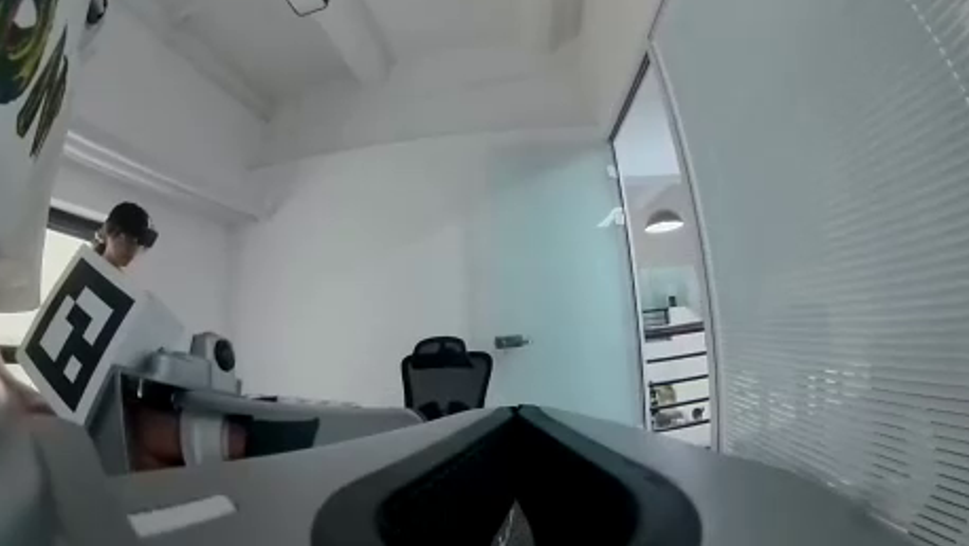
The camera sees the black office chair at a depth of 1664 mm.
